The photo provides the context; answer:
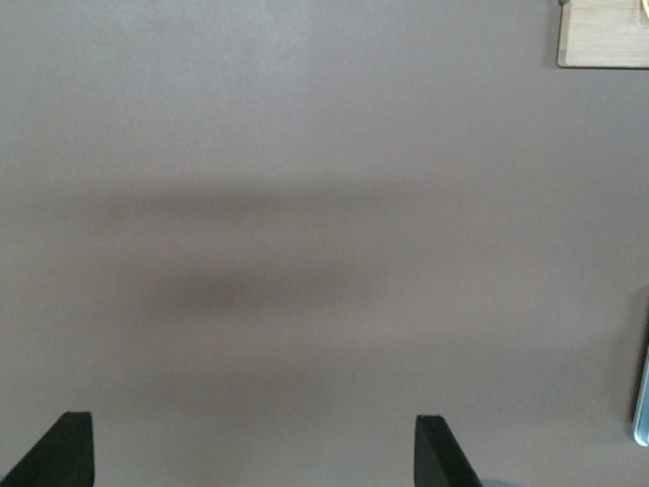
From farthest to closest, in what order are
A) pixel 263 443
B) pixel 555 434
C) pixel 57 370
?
pixel 555 434
pixel 263 443
pixel 57 370

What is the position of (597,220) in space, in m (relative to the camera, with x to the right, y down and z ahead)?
(0.299, -0.025, 0.616)

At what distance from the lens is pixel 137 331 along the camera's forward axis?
0.576 m

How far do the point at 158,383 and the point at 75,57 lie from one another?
34.8cm

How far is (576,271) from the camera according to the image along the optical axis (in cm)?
62.9

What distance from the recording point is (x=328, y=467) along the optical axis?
2.143ft

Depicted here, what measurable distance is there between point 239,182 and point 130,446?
0.325 m

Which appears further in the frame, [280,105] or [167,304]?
[167,304]

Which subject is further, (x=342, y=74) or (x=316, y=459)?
(x=316, y=459)

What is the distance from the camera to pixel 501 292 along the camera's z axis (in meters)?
0.623

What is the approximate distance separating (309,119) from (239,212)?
118mm

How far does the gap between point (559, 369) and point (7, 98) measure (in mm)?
662

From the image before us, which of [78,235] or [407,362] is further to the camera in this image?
[407,362]

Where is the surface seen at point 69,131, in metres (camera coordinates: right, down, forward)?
(-0.248, -0.108, 0.511)

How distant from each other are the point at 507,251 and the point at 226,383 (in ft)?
1.117

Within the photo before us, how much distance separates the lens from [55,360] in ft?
1.875

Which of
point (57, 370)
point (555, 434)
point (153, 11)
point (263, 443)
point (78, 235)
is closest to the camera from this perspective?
point (153, 11)

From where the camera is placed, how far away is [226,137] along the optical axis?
1.754 ft

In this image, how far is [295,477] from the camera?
65.1 centimetres

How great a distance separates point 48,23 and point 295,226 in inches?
12.03

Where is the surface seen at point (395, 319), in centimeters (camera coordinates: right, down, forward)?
(7.8, 8.4, 61.4)

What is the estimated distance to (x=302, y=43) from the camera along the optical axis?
0.521 m

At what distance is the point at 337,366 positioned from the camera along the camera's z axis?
0.619 metres
